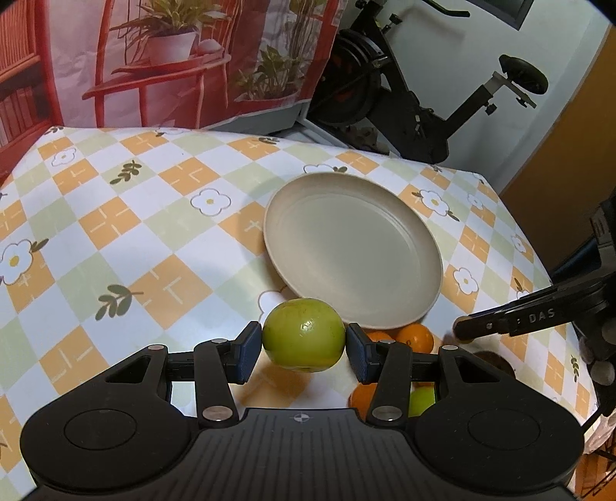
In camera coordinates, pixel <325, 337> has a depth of 14 cm.
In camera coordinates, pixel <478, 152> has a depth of 117 cm.
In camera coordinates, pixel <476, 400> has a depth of 6 cm.
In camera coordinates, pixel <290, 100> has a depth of 107 cm.
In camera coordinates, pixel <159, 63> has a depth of 54 cm.
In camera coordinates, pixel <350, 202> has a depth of 34 cm.
